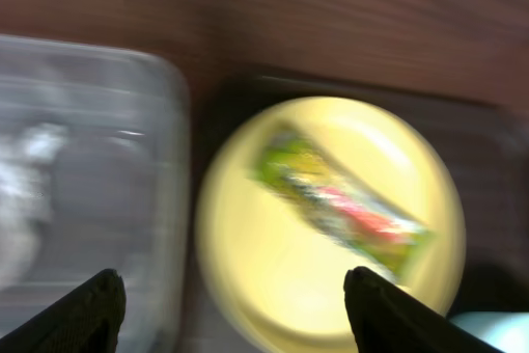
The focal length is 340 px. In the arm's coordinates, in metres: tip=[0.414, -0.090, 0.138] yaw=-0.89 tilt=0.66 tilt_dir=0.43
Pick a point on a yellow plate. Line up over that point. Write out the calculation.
Yellow plate: at (276, 266)
Going straight down, the gripper lands at: (190, 250)
Error right in the image ≈ 0.062 m
Error up in the image ≈ -0.011 m
Image right, in the arm's axes = (cos(yaw), sin(yaw)) = (cos(-0.89), sin(-0.89)) = (0.629, -0.777)
Image up, in the arm's axes = (-sin(yaw), cos(yaw)) = (0.777, 0.629)
Move = error right × image right + error up × image up = 0.062 × (0.629, -0.777) + (-0.011) × (0.777, 0.629) = (0.030, -0.055) m
New position = tip + move = (0.414, -0.090) + (0.030, -0.055) = (0.444, -0.145) m
Distance to move = √(0.030² + (-0.055)²) = 0.063 m
Lined up before the move (within 0.02 m)? 0.063 ≥ 0.02, so no
